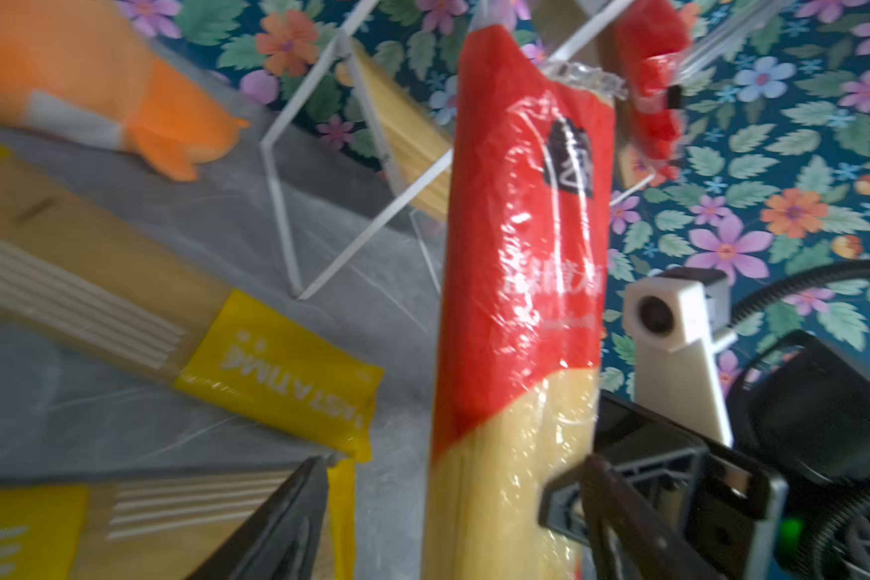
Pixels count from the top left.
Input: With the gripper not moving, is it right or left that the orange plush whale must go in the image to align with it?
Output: right
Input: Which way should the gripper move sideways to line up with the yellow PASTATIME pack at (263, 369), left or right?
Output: left
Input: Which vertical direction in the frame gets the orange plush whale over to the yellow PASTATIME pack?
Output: down
